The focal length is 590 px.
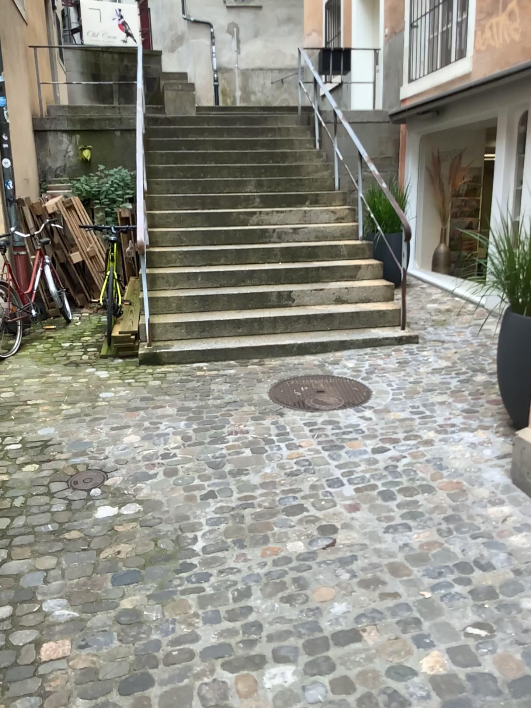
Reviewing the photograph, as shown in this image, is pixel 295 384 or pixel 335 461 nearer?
pixel 335 461

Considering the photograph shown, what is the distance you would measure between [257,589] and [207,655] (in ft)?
1.11

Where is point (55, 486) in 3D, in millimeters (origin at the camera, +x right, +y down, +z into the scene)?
(-1037, 697, 2908)

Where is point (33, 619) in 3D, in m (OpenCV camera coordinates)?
(-0.81, 0.96, 2.06)

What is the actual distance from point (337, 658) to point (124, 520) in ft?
3.83

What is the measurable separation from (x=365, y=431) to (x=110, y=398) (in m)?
1.73

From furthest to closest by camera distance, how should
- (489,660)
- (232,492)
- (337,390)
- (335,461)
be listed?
(337,390) > (335,461) > (232,492) > (489,660)

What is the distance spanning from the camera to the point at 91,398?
13.1 ft

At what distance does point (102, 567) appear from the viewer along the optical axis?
2.33 metres

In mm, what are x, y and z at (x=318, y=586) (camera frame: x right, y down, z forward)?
(200, 896, 2188)

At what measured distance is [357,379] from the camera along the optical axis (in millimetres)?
4262

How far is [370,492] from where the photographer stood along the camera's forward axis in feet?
9.16

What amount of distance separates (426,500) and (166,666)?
1377 millimetres

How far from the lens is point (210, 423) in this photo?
361 cm

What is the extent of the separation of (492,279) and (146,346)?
276 centimetres

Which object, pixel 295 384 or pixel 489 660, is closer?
pixel 489 660

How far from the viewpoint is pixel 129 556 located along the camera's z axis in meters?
2.39

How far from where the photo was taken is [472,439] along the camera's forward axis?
3.24m

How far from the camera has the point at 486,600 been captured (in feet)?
6.88

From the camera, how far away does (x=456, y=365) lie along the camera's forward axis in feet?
14.5

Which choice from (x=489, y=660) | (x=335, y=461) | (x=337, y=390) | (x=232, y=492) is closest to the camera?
(x=489, y=660)

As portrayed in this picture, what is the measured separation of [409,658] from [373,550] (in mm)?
534
